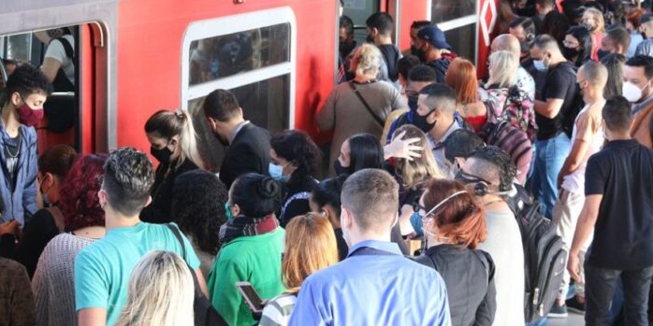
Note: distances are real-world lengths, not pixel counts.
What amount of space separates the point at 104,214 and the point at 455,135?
279 cm

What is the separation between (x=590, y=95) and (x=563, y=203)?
103 centimetres

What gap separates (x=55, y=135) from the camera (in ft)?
37.4

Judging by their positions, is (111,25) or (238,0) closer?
(111,25)

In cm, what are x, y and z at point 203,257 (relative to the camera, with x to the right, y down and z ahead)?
(-45, 35, 847)

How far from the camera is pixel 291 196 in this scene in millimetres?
9687

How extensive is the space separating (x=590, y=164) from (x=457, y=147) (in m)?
0.83

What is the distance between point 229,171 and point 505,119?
2.96 metres

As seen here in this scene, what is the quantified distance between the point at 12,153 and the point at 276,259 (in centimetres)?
203

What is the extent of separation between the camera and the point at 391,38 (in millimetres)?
15774

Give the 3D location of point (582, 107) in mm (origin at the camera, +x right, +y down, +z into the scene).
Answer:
(1696, -366, 15240)

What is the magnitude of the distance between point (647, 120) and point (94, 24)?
14.3 ft

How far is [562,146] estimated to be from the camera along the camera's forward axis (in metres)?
15.1

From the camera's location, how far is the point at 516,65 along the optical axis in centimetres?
1400

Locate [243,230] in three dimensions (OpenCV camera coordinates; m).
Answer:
(-0.28, 0.23, 7.86)

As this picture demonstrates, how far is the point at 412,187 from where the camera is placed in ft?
32.9

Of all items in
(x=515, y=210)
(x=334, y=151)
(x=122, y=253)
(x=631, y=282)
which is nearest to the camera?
(x=122, y=253)

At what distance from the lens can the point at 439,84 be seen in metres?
11.5

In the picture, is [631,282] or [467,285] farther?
[631,282]

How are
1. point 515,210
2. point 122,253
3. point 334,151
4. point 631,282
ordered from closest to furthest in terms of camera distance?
point 122,253, point 515,210, point 631,282, point 334,151

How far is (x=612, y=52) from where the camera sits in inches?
662

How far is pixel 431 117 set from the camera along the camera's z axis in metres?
11.5

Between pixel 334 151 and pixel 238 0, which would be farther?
pixel 334 151
